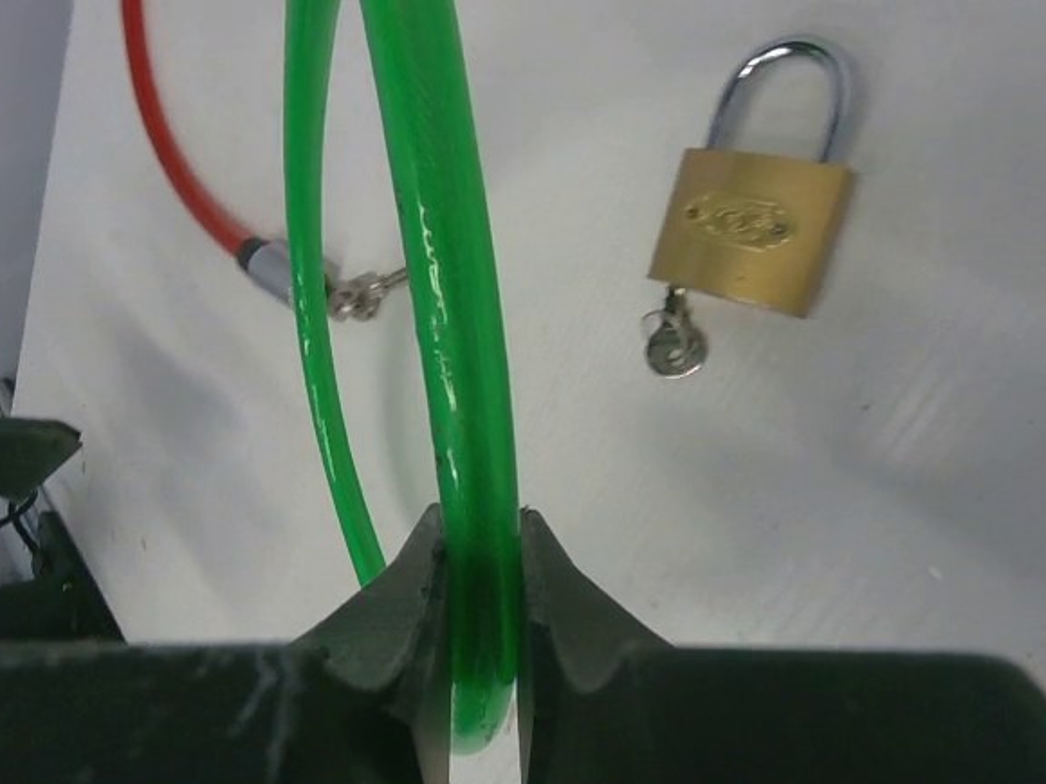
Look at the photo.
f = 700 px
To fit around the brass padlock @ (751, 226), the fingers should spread 0.05 m.
